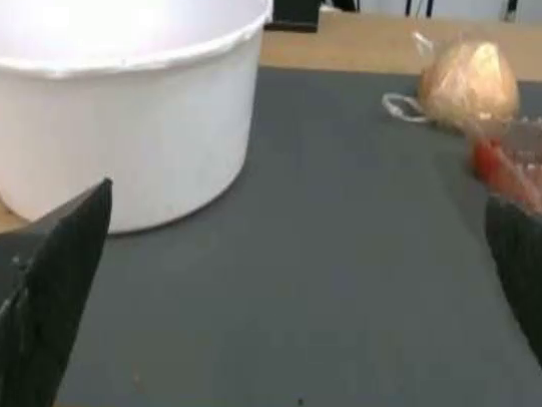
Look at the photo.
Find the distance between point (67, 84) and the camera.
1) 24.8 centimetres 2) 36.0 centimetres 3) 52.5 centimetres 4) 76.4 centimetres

1

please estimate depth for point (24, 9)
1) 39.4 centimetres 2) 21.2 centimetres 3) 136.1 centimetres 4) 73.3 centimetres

1

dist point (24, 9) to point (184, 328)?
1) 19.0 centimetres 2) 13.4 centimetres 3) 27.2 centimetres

3

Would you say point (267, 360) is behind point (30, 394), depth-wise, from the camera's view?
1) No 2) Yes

2

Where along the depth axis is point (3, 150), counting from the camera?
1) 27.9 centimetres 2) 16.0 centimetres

1

